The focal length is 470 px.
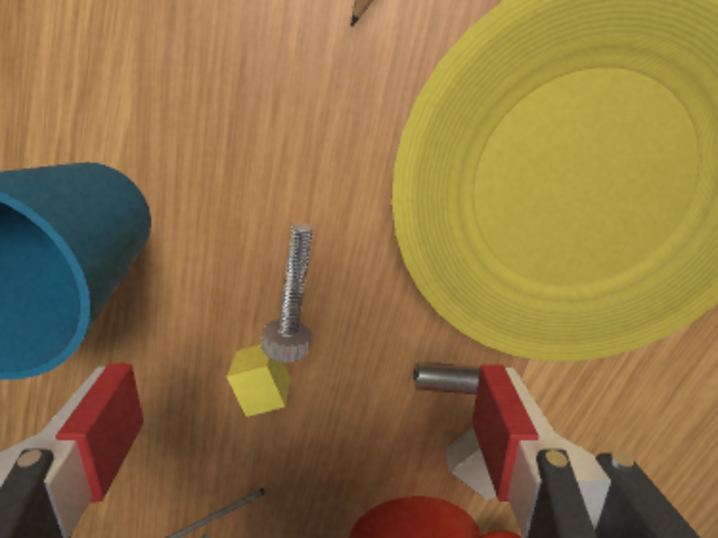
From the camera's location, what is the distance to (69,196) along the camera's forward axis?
15.8cm

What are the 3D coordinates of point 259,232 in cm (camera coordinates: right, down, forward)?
(-4.7, -1.8, 22.1)

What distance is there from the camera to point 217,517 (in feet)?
0.959

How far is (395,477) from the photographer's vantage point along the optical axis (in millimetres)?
286

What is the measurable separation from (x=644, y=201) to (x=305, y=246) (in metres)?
0.154

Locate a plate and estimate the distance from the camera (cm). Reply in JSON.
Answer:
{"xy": [602, 157], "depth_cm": 20.5}

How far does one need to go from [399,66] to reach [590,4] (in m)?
0.074

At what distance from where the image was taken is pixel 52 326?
18.0 cm

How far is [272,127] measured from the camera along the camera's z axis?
0.201 metres

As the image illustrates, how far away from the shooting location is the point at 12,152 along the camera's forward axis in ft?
0.670

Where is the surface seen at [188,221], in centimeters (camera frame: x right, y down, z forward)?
(-8.0, -2.3, 21.8)

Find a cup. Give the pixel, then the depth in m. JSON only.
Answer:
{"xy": [0, 263], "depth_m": 0.188}

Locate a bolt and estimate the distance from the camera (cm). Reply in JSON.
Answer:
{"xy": [288, 334], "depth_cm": 22.5}

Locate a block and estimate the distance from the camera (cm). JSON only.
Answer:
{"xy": [259, 381], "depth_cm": 22.9}

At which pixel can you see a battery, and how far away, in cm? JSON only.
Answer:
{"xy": [445, 378], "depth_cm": 24.1}

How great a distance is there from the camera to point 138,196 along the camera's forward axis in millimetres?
207

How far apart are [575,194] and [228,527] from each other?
0.279 meters

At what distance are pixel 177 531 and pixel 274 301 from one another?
0.583ft

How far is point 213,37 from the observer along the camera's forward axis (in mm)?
186
